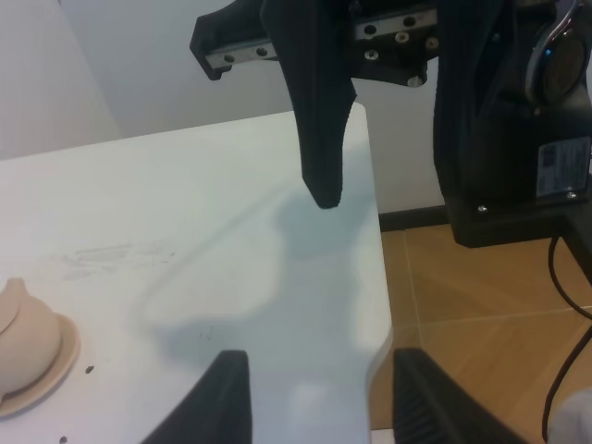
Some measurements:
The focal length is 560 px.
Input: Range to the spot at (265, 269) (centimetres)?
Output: From the viewpoint of this photo, the spot at (265, 269) is 48.1 centimetres away.
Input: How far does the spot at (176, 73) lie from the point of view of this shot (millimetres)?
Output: The range from the camera to the spot at (176, 73) is 1147 millimetres.
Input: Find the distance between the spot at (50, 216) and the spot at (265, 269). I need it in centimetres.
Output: The actual distance between the spot at (50, 216) and the spot at (265, 269) is close to 26.9 centimetres.
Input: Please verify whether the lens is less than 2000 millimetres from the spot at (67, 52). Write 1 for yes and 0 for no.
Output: 1
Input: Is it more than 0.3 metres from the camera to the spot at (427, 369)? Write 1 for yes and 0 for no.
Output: 0
